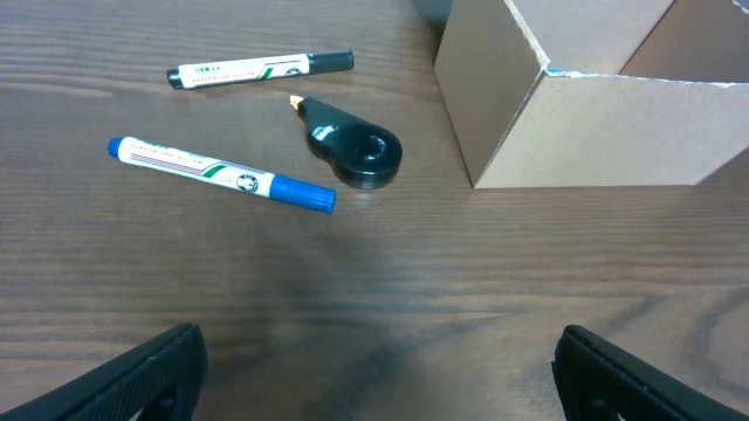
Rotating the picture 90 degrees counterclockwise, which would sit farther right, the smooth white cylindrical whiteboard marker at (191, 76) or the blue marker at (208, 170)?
the blue marker
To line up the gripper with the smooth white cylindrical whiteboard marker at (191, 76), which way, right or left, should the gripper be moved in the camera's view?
left
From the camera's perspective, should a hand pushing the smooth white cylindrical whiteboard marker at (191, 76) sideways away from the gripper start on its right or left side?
right
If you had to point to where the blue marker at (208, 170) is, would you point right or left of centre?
left
